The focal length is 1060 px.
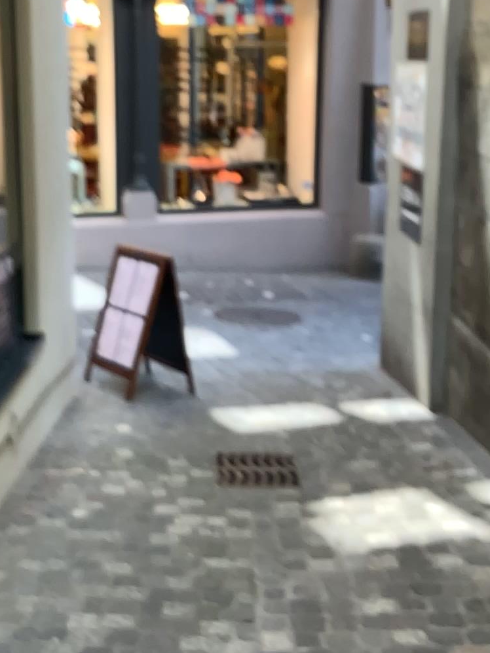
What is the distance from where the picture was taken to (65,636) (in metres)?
3.09

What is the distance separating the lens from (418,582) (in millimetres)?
3515

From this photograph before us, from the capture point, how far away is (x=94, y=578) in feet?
11.5

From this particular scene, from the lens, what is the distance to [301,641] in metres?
3.13

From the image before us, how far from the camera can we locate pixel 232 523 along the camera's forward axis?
4090 mm
